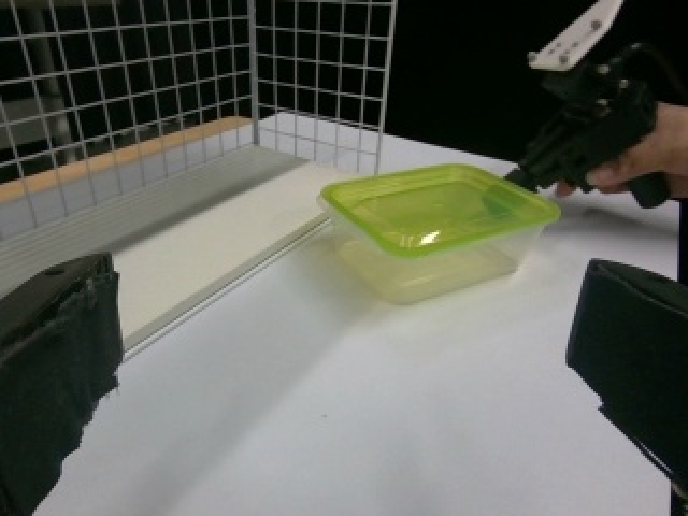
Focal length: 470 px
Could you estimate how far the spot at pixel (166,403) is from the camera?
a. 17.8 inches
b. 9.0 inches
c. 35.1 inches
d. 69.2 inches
b
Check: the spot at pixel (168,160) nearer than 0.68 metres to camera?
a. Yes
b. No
a
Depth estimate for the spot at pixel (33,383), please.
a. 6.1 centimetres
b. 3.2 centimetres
a
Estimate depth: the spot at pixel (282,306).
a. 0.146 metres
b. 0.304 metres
b
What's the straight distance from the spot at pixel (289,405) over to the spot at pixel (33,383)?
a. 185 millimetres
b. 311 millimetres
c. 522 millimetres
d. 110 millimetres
a
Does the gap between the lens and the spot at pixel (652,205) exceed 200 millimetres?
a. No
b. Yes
b
